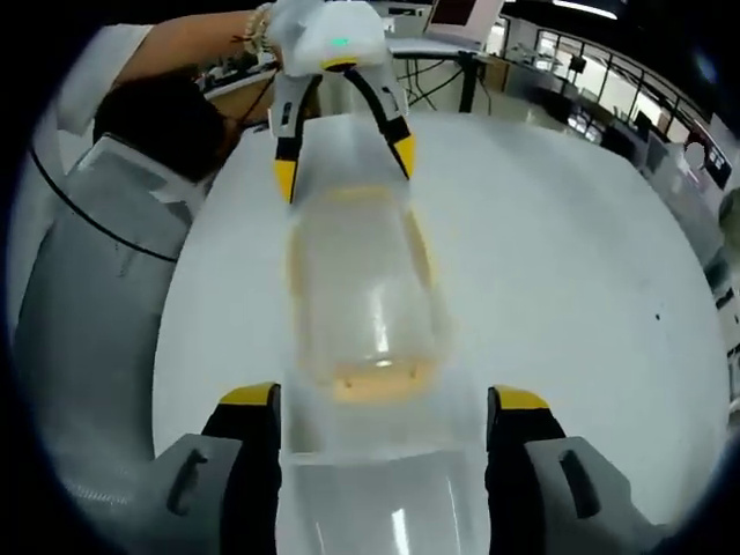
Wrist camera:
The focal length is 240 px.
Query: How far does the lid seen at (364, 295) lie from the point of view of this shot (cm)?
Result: 19.3
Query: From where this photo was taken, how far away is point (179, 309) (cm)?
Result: 18.7
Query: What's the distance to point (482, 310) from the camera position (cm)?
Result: 18.4
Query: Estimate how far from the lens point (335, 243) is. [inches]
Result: 8.7
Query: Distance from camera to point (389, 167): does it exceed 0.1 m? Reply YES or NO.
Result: YES
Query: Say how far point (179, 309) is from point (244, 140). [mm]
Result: 370
